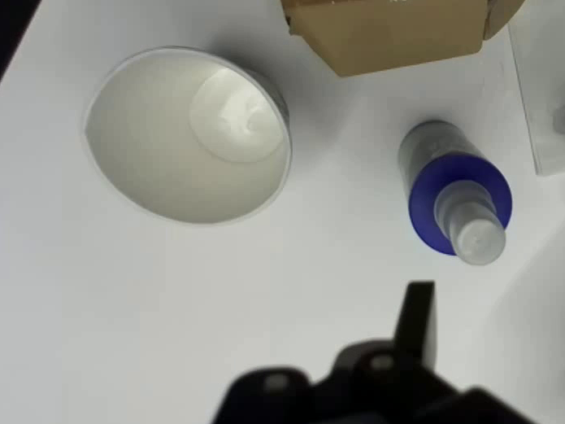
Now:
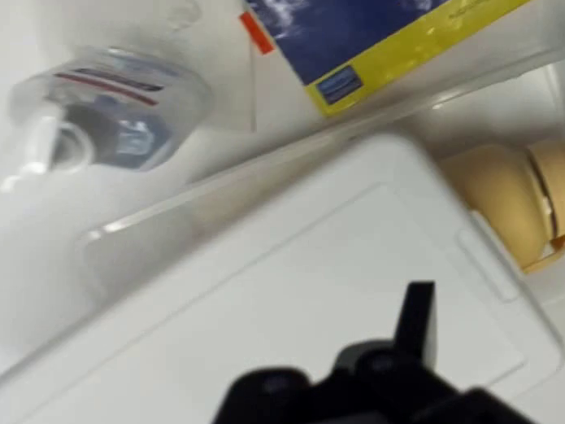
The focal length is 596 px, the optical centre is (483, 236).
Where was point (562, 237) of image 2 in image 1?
out of view
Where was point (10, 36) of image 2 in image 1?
[507, 117]
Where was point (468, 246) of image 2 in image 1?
out of view
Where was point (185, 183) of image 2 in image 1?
out of view
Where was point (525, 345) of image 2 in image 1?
out of view
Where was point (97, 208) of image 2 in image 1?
out of view
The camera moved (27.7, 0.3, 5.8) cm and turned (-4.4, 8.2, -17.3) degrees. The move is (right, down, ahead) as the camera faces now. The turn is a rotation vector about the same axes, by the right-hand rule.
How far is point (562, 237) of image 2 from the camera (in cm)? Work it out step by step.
Same point in image 1: out of view, so can't triangulate
Depth ≈ 40.9 cm
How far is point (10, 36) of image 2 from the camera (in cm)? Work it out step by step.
Same point in image 1: (507, 117)
Lens distortion: small
Without the rotation = (507, 117) rotated by (4.4, -8.2, 17.3) degrees = (464, 69)
Disparity in x = 464 − 10 = 454 px
Pixels from centre = 464 − 483 = -19 px
Depth = (focal length × move right − pixels from centre × move ahead) / disparity = (596 × 27.7 − (-19) × 5.8) / 454 = (16509.2 − (-110.2)) / 454 = 16619.4 / 454 = 36.6 cm
